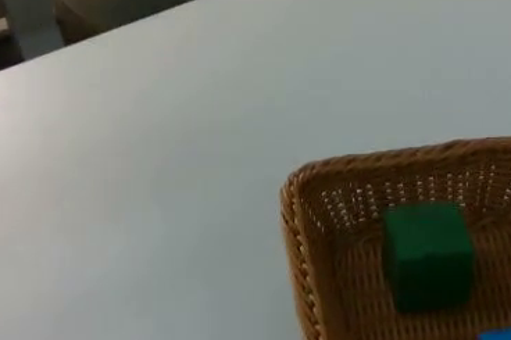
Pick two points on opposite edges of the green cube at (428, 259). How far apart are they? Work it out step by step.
Actual span: about 7.0 cm
Edge pixels: (428, 203), (428, 310)
Apparent span = 310 - 203 = 107 px
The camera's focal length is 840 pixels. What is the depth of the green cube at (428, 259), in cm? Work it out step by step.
Depth = focal length * actual span / apparent span = 840 * 7.0 / 107 = 55.0 cm
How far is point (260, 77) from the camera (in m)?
0.77
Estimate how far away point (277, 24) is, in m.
0.83
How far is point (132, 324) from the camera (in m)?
0.58
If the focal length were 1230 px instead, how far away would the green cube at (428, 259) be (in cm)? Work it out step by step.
Depth = focal length * actual span / apparent span = 1230 * 7.0 / 107 = 80.5 cm
